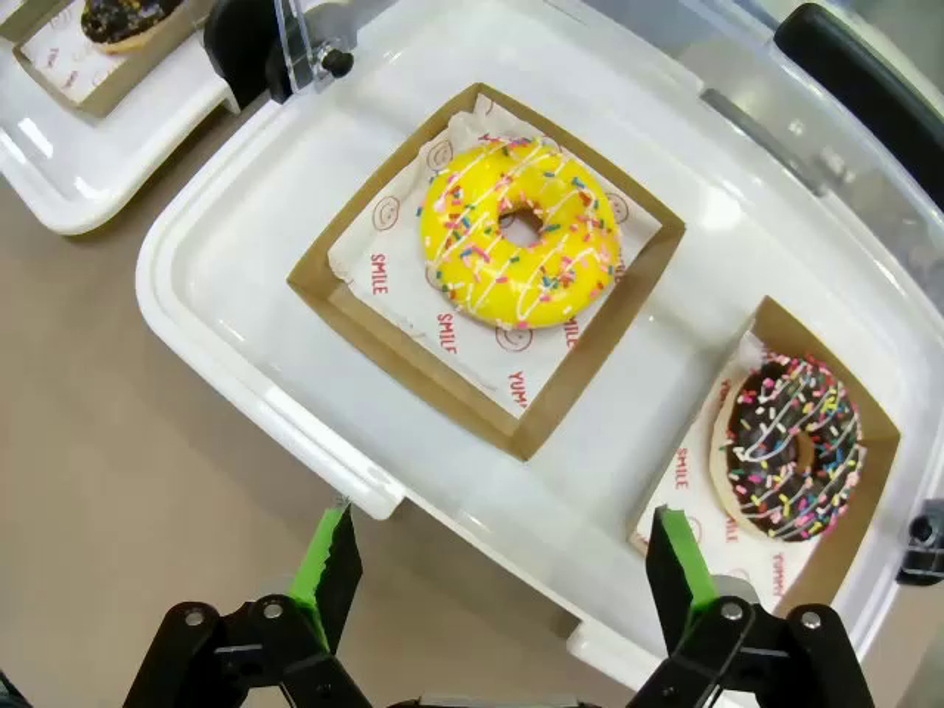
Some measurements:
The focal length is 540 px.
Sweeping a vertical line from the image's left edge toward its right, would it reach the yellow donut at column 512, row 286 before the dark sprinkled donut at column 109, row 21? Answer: No.
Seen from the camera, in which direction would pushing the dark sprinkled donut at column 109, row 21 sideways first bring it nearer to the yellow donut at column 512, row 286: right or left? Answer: Right.
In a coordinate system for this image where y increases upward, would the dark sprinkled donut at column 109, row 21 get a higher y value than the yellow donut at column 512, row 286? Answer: Yes.
